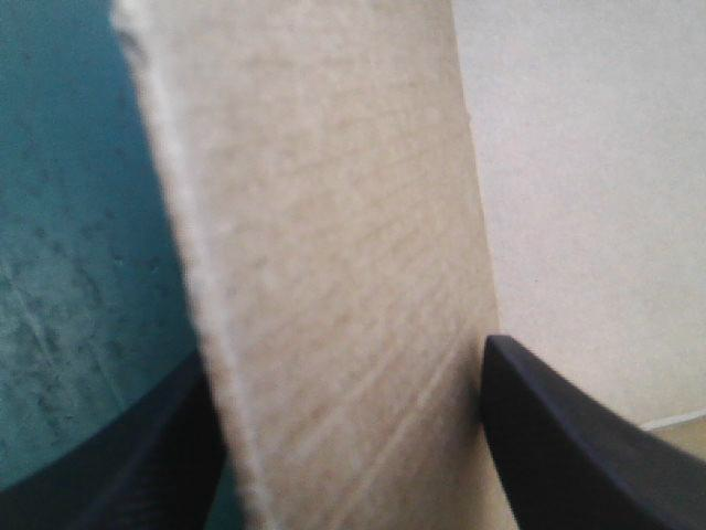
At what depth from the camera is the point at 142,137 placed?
0.151 m

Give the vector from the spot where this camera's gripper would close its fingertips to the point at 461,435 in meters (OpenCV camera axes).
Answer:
(0.023, 0.012, 0.001)

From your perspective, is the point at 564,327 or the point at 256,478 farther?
the point at 564,327

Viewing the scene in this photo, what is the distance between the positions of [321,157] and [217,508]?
0.446ft

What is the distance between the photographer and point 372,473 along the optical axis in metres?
0.084

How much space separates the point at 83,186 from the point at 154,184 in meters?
0.019

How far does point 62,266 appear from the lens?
15.6cm

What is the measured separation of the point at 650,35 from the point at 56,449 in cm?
21.2

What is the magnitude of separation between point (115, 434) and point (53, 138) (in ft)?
0.319

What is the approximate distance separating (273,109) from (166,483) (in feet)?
0.191

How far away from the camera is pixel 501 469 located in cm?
10.8

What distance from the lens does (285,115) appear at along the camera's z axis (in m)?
0.073

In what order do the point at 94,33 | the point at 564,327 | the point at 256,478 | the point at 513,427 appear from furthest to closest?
1. the point at 564,327
2. the point at 94,33
3. the point at 513,427
4. the point at 256,478

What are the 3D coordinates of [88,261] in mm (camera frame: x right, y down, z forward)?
(-74, 7, 156)

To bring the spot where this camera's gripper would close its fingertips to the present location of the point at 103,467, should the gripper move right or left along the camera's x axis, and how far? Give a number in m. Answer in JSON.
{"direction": "left", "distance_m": 0.034}

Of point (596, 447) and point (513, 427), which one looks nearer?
point (596, 447)

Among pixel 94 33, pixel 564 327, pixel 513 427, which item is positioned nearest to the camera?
pixel 513 427

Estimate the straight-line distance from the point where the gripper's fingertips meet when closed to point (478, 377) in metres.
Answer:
0.034

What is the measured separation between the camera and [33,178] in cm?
15.0

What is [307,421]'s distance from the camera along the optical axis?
0.071 meters

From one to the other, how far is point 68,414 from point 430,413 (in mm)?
117

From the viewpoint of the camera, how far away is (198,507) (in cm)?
9.8

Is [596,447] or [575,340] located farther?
[575,340]

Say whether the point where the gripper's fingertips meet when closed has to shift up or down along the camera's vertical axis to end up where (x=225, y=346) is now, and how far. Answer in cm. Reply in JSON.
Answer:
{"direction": "up", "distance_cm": 2.0}

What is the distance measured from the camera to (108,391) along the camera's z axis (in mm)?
164

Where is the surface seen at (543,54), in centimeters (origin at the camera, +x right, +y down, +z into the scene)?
(5.4, -5.1, 15.3)

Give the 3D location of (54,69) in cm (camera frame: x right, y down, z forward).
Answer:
(-7.7, -4.4, 14.5)
